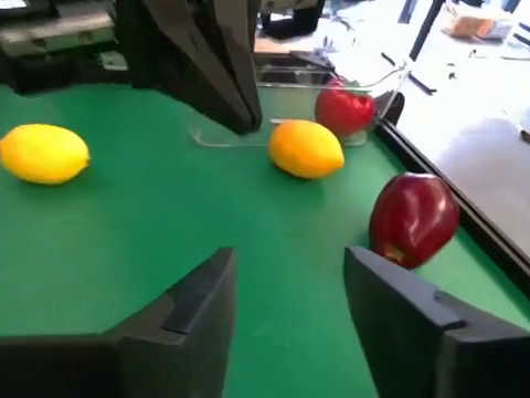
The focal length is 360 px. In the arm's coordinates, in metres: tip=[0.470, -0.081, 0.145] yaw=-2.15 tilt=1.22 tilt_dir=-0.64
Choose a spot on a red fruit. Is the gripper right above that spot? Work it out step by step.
Red fruit: pixel (414, 221)
Going straight down, the gripper lands: below the picture
Gap right in the picture: about 0.128 m
Gap up in the picture: about 0.134 m
Picture right, in the arm's axes = (cos(yaw), sin(yaw)) = (cos(-2.15), sin(-2.15)) = (-0.547, -0.837)
Picture up, in the arm's axes = (-sin(yaw), cos(yaw)) = (0.837, -0.547)
Move = gap right * picture right + gap up * picture up = 0.128 * (-0.547, -0.837) + 0.134 * (0.837, -0.547) = (0.042, -0.180) m
New position = tip + move = (0.470, -0.081) + (0.042, -0.180) = (0.512, -0.261) m
Length of the move = sqrt(0.042^2 + (-0.180)^2) = 0.185 m
Lined up (within 0.02 m)? 0.185 >= 0.02, so no
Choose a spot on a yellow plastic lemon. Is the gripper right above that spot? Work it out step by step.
Yellow plastic lemon: pixel (43, 153)
Going straight down, the gripper lands: below the picture
Gap right in the picture: about -0.177 m
Gap up in the picture: about 0.172 m
Picture right, in the arm's axes = (cos(yaw), sin(yaw)) = (cos(-2.15), sin(-2.15)) = (-0.547, -0.837)
Picture up, in the arm's axes = (-sin(yaw), cos(yaw)) = (0.837, -0.547)
Move = gap right * picture right + gap up * picture up = -0.177 * (-0.547, -0.837) + 0.172 * (0.837, -0.547) = (0.241, 0.054) m
New position = tip + move = (0.470, -0.081) + (0.241, 0.054) = (0.711, -0.027) m
Length of the move = sqrt(0.241^2 + 0.054^2) = 0.247 m
Lined up (within 0.02 m)? 0.247 >= 0.02, so no
